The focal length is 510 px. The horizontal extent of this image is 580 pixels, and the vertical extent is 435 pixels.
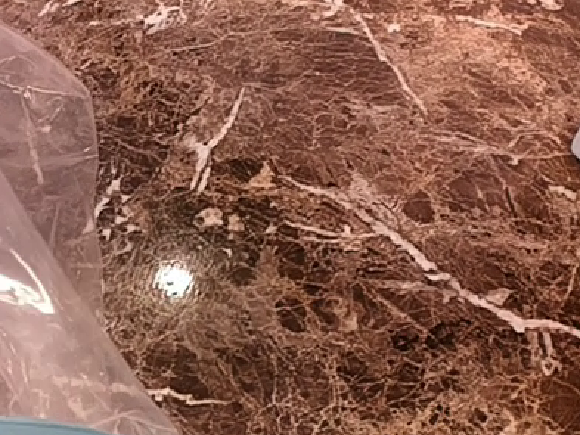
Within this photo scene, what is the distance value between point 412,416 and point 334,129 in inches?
6.09

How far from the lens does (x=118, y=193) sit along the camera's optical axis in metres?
0.287

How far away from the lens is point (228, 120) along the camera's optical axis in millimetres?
290

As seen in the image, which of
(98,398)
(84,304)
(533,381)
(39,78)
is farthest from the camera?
(39,78)

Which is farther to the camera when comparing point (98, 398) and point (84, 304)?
point (84, 304)

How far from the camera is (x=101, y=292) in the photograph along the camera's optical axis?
268mm

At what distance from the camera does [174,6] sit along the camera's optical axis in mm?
330

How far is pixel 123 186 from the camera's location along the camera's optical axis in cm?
28.9

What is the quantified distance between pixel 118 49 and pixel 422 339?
0.269m

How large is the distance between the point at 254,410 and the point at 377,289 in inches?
3.31

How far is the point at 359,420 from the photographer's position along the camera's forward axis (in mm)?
225

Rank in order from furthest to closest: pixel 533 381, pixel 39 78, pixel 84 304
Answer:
pixel 39 78
pixel 84 304
pixel 533 381

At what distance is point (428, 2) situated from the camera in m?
0.296

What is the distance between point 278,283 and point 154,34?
19.5 cm

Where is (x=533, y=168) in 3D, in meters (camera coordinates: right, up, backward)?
(0.131, 0.028, -0.251)

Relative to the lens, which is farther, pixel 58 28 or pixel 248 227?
pixel 58 28

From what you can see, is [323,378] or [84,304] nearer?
[323,378]

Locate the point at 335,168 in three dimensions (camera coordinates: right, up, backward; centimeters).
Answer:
(2.5, 2.6, -26.9)

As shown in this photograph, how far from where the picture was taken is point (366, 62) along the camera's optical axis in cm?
28.8

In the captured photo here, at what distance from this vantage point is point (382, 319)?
0.785 ft

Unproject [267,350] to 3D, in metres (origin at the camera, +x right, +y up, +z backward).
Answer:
(-0.010, -0.065, -0.244)

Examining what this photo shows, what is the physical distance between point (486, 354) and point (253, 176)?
152 millimetres

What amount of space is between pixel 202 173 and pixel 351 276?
10.2 centimetres
